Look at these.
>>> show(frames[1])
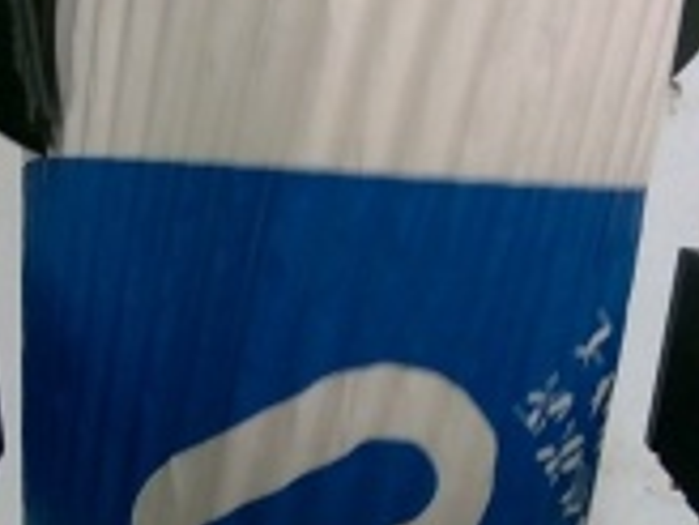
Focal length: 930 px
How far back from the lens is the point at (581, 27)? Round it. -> 7 centimetres
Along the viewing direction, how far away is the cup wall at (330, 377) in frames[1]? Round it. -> 6 centimetres
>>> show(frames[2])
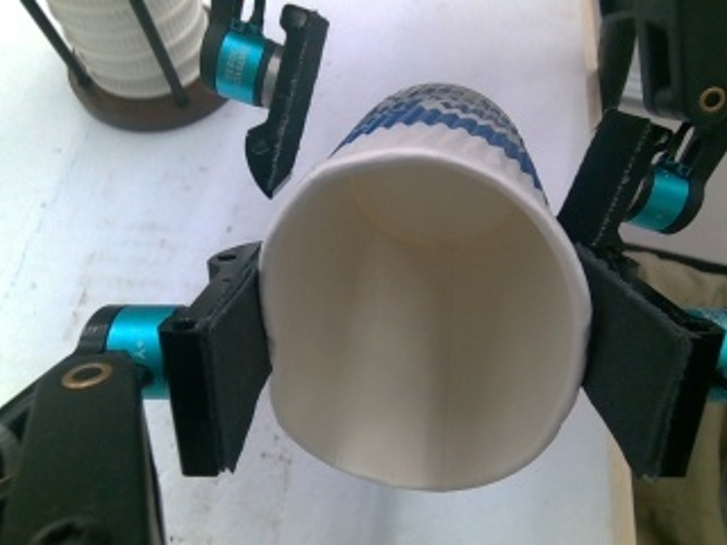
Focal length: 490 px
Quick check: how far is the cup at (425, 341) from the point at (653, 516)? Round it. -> 26 centimetres
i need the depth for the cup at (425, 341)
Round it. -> 13 centimetres
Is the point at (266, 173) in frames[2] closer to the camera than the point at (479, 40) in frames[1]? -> no
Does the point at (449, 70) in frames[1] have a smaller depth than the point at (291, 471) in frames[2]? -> yes
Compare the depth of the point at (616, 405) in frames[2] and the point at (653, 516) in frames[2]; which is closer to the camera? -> the point at (616, 405) in frames[2]
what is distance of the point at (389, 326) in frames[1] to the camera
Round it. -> 6 centimetres
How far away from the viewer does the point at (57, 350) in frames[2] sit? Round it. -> 24 centimetres
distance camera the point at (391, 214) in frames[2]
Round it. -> 16 centimetres
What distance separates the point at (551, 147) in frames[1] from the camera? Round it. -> 6 centimetres
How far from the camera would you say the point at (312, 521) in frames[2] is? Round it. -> 21 centimetres
